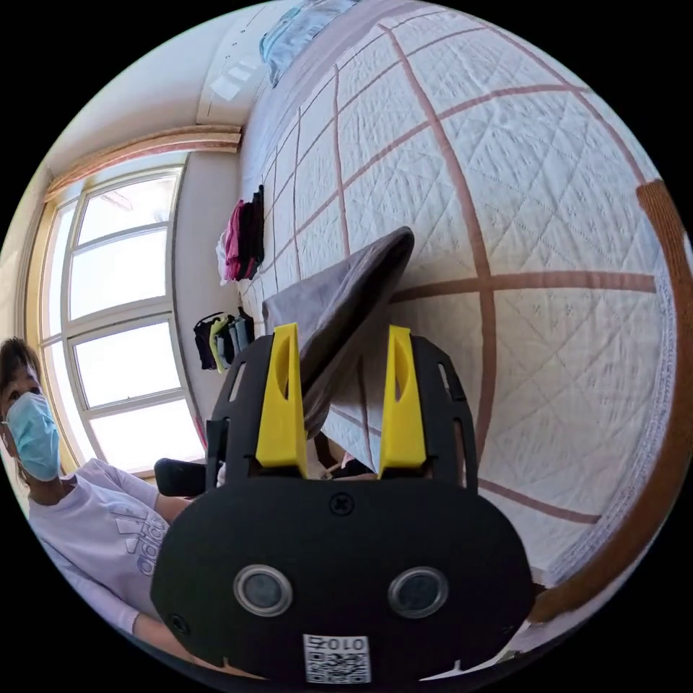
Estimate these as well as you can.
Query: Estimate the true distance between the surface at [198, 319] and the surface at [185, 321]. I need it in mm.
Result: 107
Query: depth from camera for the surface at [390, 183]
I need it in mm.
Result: 180
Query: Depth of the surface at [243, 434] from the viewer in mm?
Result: 65
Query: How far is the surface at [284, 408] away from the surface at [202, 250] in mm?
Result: 1682
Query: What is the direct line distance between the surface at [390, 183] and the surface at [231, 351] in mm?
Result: 1081
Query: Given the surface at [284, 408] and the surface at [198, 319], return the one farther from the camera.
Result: surface at [198, 319]
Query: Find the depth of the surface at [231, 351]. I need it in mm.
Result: 997
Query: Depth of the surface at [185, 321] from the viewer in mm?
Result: 1184
